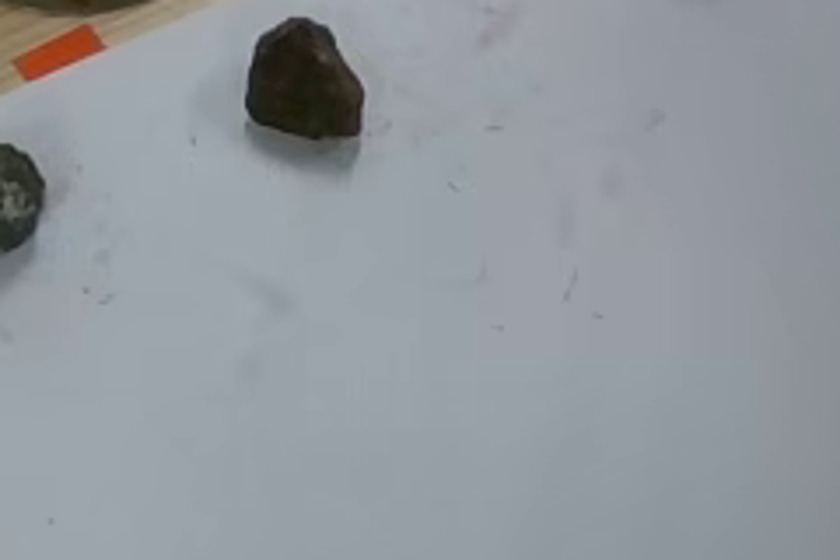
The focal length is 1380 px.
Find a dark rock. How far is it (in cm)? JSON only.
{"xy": [302, 89], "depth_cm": 30.0}
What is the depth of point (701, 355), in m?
0.29
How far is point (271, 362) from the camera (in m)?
0.29
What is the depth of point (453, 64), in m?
0.32
